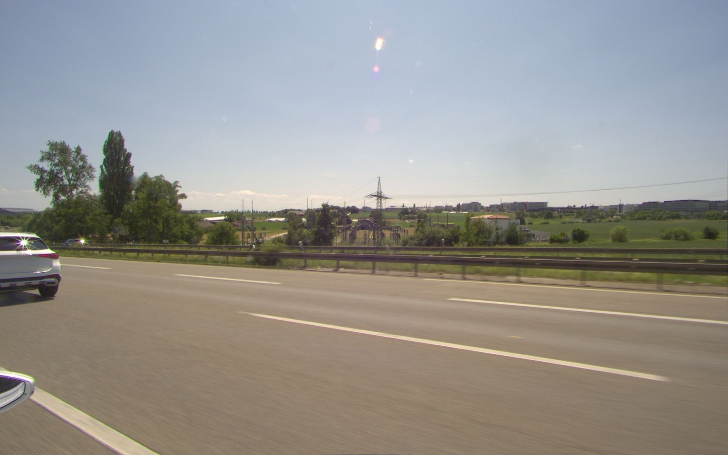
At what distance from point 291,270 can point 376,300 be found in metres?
9.41

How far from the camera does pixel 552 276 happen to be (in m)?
14.4

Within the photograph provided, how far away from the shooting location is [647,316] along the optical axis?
285 inches

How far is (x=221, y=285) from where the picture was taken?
11.8 m

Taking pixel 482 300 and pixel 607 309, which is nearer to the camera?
pixel 607 309

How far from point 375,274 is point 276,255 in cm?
622

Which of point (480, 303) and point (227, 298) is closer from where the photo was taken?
point (480, 303)

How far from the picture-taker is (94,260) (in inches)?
951

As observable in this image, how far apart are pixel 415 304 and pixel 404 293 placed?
5.77ft

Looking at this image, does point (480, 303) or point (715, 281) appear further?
point (715, 281)

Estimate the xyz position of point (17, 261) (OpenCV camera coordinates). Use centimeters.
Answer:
(-721, 53, 774)

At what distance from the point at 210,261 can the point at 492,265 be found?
1589 centimetres

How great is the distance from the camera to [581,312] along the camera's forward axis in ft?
24.8

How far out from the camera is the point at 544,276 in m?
14.5

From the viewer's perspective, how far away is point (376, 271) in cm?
1697

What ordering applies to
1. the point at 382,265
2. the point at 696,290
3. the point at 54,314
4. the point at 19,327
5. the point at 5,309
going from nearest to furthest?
the point at 19,327 < the point at 54,314 < the point at 5,309 < the point at 696,290 < the point at 382,265

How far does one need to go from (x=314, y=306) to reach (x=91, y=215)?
295 ft

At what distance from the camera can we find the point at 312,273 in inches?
615

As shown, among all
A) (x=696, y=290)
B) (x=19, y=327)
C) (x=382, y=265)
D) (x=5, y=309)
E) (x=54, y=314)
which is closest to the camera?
(x=19, y=327)

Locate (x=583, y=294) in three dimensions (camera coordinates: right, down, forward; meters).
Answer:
(5.97, 1.58, 10.14)

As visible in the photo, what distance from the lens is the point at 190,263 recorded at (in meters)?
21.6

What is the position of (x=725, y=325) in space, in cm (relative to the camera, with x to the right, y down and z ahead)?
(620, 151, 639)

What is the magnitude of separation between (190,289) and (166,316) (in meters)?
3.91
